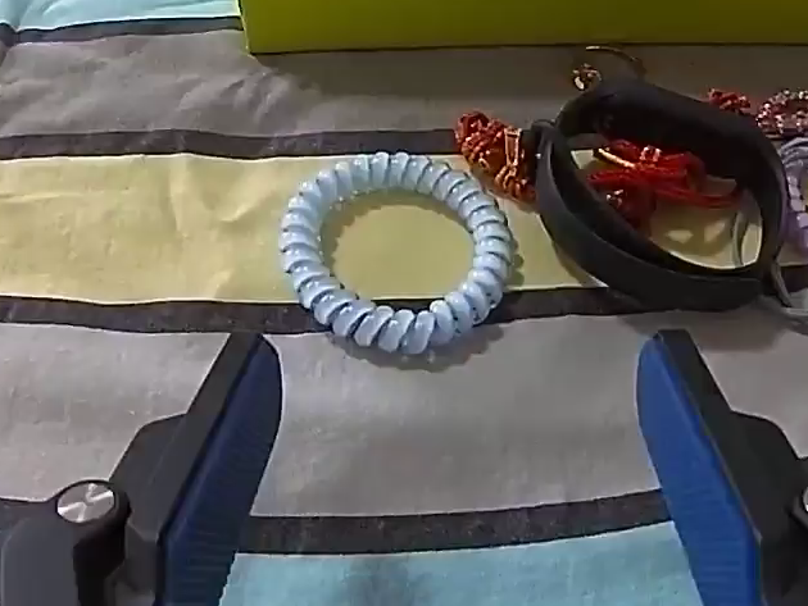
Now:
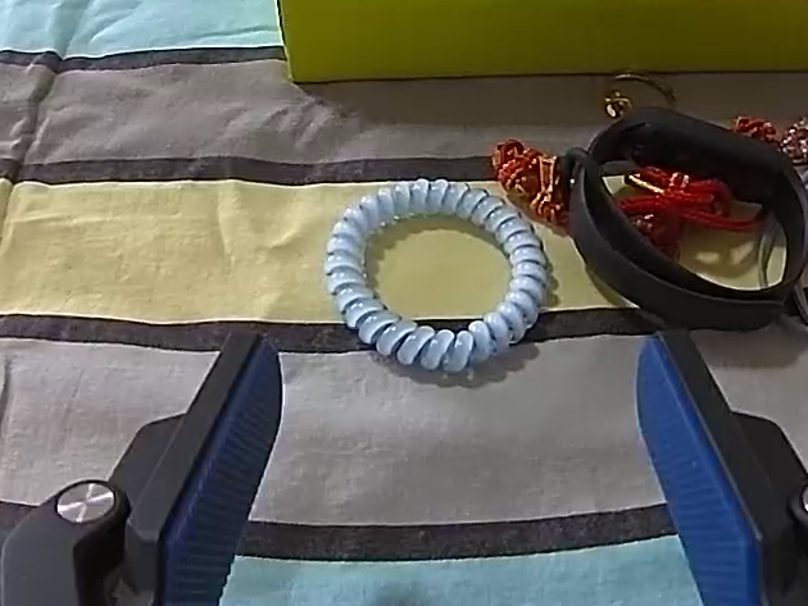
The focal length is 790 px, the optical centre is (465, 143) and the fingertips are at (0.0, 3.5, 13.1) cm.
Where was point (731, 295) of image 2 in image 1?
[706, 273]
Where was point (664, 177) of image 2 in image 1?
[635, 151]
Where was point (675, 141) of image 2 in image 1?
[647, 113]
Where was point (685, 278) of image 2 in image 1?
[657, 256]
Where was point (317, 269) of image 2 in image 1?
[271, 246]
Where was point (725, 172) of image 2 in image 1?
[699, 146]
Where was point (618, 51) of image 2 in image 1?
[587, 22]
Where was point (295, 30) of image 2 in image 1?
out of view
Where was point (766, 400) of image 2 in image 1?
[747, 385]
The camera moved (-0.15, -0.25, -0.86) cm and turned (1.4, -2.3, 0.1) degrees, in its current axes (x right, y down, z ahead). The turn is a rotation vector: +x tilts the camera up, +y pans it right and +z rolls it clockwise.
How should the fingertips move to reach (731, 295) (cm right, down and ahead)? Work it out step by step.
Same point in image 1: (706, 273)
Lens distortion: too large to triangulate
Estimated depth ≈ 17.9 cm
Right of the camera ≈ 6.4 cm
Down from the camera ≈ 3.6 cm
From the fingertips = (right, down, depth) - fingertips = (6.4, 3.6, 17.9) - (0.0, 3.5, 13.1) = (6.4, 0.1, 4.8) cm
Is that point where the fingertips would close? no
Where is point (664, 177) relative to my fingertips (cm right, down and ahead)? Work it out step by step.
Same point in image 1: (635, 151)
Lens distortion: small
Without the rotation = (635, 151) rotated by (-1.4, 2.3, -0.1) degrees = (669, 170)
Parallax in y = 170 - 177 = -7 px, too small to triangulate
Estimated depth ≈ 20.2 cm
Right of the camera = (x - centre x) * depth / focal length = (664 - 465) * 20.2 / 790 = 5.1 cm
Down from the camera = (y - centre y) * depth / focal length = (177 - 143) * 20.2 / 790 = 0.9 cm
From the fingertips = (right, down, depth) - fingertips = (5.1, 0.9, 20.2) - (0.0, 3.5, 13.1) = (5.1, -2.6, 7.1) cm
Is that point where the fingertips would close? no
